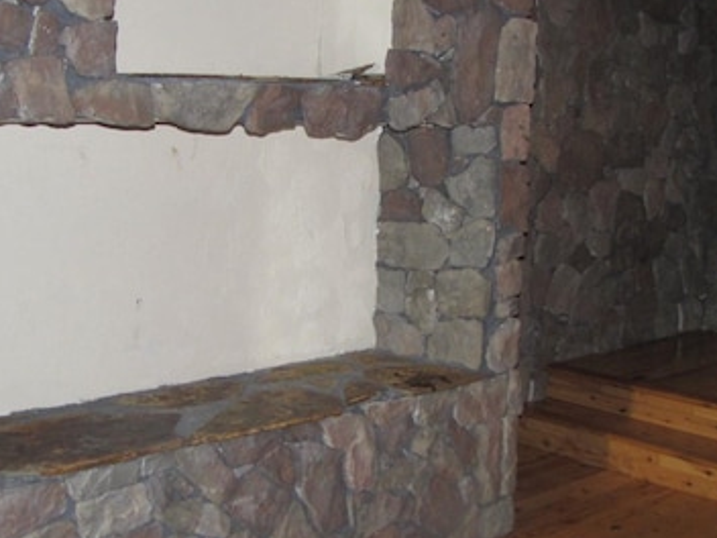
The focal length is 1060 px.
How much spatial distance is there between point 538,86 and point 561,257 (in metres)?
0.86

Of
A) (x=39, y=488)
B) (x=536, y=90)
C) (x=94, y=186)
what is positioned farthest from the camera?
(x=536, y=90)

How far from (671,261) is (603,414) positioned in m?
1.32

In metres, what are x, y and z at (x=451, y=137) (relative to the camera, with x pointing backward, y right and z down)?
(-3.76, 0.33, -0.47)

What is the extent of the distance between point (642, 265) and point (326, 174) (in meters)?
2.46

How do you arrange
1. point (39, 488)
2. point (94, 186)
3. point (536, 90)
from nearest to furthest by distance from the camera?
point (39, 488), point (94, 186), point (536, 90)

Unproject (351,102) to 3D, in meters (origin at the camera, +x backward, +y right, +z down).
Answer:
(-3.27, -0.02, -0.51)

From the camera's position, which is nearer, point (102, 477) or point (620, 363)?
point (102, 477)

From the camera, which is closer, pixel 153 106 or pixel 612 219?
pixel 153 106

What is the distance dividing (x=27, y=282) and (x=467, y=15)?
5.46 feet

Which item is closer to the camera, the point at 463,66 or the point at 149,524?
the point at 149,524

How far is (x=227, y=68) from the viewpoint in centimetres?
359

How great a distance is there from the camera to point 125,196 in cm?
336

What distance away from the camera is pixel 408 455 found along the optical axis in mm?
3489

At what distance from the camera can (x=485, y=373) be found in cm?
374

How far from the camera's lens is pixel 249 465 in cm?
305

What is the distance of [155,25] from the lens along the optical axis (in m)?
3.38

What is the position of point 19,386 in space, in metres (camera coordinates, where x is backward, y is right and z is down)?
(-3.18, -1.02, 0.35)

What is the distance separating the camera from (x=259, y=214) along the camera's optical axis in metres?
3.73

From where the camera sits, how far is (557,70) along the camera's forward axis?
5.08 metres

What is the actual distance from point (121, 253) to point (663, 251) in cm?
345

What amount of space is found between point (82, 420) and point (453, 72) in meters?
1.63

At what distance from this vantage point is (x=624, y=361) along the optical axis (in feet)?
17.5
